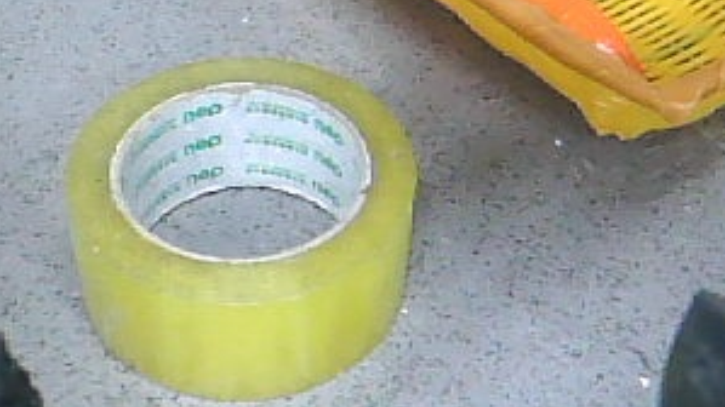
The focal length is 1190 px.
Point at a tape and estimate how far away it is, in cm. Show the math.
Position in the image: (224, 328)
Edges: (73, 228), (410, 228)
Size in pixels = 410 − 73 = 337 px
Real size ≈ 10.1 cm
Distance = focal length × real size / size in pixels = 1190 × 10.1 / 337 = 35.7 cm
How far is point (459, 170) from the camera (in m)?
0.446
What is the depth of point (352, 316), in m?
0.363
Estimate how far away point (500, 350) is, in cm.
38.8
